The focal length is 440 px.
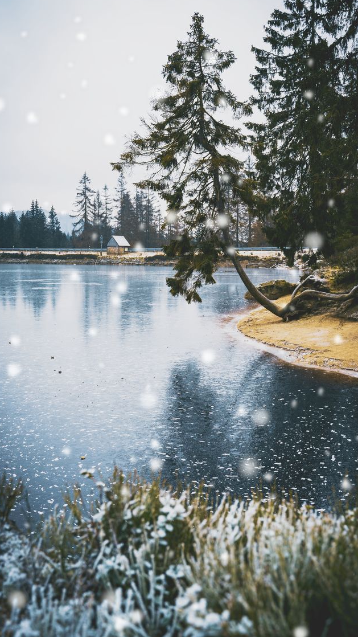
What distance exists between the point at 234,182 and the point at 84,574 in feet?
53.5

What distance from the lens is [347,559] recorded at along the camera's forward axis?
2665 mm

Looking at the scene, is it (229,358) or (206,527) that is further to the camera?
(229,358)

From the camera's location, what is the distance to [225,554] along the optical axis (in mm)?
2752

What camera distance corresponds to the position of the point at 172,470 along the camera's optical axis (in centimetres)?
590

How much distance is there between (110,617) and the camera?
244 cm

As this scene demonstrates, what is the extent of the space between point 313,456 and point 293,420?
4.81ft

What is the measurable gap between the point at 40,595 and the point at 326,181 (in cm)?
990

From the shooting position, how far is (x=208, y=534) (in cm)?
308

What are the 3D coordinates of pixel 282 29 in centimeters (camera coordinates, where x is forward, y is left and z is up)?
(2121, -492, 1375)

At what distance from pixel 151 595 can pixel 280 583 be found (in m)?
0.77

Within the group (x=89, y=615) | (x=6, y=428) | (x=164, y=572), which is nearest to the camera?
(x=89, y=615)

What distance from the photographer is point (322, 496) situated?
17.1 ft

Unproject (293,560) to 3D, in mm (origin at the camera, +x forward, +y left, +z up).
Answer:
(2646, -700, -1483)

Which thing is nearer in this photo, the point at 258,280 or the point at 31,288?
the point at 31,288

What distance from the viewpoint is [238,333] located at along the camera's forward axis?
17145 millimetres

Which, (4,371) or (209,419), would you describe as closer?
(209,419)

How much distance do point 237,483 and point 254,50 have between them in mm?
22242

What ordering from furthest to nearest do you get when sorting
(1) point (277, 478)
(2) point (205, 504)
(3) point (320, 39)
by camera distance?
(3) point (320, 39) → (1) point (277, 478) → (2) point (205, 504)

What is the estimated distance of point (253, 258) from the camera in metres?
70.4

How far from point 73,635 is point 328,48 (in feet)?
38.1

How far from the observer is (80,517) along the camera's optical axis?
3729mm

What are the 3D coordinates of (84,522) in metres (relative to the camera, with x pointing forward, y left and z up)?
(3.69, 0.79, -1.72)
